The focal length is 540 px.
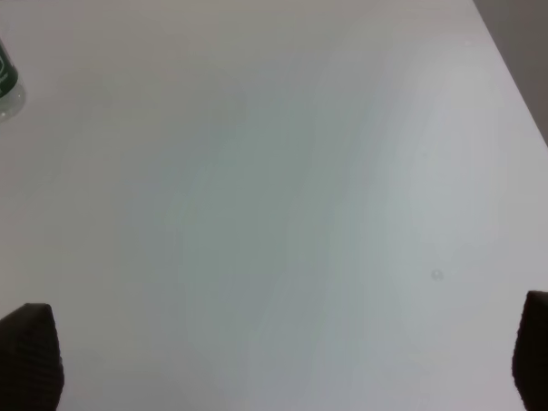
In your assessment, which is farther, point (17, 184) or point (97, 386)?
point (17, 184)

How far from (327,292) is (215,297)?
2.98 inches

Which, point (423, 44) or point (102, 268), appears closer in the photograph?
point (102, 268)

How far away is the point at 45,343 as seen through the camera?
0.365ft

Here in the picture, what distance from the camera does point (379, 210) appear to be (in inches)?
16.24

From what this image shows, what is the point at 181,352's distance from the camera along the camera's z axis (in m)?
0.34

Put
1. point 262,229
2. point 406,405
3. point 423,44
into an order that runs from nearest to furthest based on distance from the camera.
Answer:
point 406,405
point 262,229
point 423,44

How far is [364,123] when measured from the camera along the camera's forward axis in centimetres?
46.9

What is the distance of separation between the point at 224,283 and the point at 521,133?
0.28m

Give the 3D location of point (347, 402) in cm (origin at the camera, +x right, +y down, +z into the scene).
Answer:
(4.4, 11.7, 32.5)

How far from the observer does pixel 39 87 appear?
1.627ft

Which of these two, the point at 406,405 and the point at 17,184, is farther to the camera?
the point at 17,184

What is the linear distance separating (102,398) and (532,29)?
0.71m

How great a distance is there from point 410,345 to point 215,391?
12.5 centimetres

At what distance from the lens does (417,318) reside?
35.9cm

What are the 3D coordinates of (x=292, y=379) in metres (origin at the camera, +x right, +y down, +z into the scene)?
(0.011, 0.106, 0.333)

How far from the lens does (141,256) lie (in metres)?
0.39

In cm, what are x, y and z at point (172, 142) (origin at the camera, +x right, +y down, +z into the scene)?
(-8.4, -5.2, 45.5)

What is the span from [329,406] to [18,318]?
252 mm

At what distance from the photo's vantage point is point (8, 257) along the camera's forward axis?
38.7cm

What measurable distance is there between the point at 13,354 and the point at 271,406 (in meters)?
0.25

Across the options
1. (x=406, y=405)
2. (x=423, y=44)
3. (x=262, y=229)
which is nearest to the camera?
(x=406, y=405)

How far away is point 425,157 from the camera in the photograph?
1.462 ft
